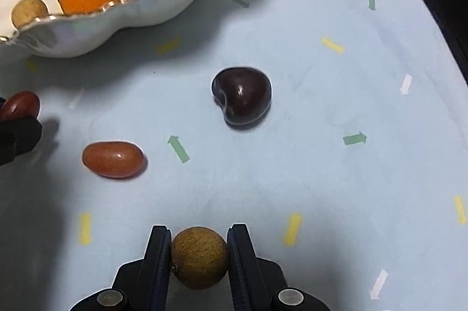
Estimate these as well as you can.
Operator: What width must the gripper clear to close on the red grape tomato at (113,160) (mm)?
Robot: 19mm
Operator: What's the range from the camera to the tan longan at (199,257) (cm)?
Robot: 10.5cm
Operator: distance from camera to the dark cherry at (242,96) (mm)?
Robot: 153mm
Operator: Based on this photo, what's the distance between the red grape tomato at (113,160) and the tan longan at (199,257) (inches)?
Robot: 2.7in
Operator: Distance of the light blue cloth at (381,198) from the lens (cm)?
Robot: 14.3cm
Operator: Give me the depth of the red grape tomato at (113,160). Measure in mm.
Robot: 153mm
